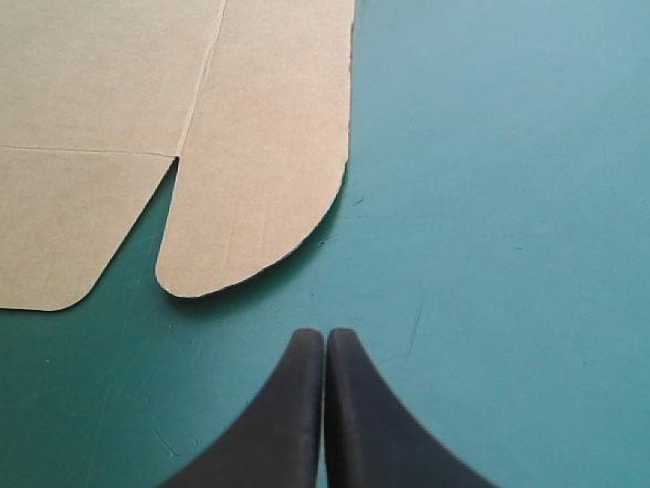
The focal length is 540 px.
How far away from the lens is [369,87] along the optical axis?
0.331 m

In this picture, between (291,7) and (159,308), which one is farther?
(291,7)

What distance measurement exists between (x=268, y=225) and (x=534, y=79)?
187 millimetres

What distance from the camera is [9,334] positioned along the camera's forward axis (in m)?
0.244

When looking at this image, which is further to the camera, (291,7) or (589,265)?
(291,7)

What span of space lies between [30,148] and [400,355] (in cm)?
23.1

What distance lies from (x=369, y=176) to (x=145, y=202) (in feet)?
0.387

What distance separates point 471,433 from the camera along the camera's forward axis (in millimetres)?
222

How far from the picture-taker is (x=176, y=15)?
0.363 metres

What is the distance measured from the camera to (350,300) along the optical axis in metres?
0.251

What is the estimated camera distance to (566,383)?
0.754 ft

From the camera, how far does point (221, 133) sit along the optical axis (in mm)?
307

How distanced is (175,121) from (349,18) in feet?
0.461

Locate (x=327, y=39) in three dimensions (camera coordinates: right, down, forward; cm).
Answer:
(0.2, -13.4, 35.0)

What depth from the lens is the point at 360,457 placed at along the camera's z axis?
0.239 ft

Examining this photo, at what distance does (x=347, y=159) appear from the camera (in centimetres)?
29.6

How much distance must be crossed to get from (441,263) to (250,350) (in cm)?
9.8

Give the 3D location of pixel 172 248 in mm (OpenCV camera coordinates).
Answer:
(-74, 2, 265)

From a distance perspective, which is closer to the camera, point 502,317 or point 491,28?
point 502,317

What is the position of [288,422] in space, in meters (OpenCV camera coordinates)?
(-0.005, 0.026, 0.082)

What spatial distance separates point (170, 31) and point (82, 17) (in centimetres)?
6.3
